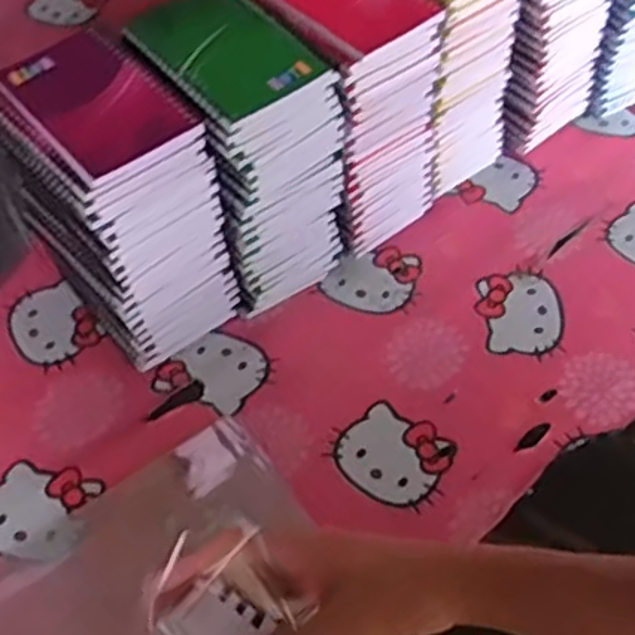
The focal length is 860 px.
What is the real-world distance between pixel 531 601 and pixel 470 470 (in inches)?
8.04

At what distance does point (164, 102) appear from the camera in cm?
55.9

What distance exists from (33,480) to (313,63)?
361 mm

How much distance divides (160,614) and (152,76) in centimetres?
34.2

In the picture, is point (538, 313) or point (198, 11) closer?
point (198, 11)

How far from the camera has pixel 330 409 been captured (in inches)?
26.41

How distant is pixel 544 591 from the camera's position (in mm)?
432

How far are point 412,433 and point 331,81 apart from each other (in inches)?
10.51

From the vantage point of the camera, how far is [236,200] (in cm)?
60.9

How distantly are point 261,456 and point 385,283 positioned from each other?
0.629 feet

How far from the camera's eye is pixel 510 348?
69.8cm

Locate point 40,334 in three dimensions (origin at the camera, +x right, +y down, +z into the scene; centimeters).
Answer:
(-22.7, 1.4, 72.5)

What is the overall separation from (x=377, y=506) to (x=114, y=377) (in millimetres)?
235

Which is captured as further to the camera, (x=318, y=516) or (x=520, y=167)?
(x=520, y=167)

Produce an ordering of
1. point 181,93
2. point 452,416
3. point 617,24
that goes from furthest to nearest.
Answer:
1. point 617,24
2. point 452,416
3. point 181,93

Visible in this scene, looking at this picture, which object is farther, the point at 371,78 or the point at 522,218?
the point at 522,218

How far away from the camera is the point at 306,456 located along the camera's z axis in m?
0.65

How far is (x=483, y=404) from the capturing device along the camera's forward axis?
67.1 cm

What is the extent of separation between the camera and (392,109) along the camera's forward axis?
655mm

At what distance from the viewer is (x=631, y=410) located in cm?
66.0

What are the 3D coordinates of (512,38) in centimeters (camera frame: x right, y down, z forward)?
(16.4, -23.5, 71.6)

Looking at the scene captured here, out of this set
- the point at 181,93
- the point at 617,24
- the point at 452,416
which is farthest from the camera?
the point at 617,24

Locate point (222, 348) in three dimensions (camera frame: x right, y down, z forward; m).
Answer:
(-0.076, 0.025, 0.707)
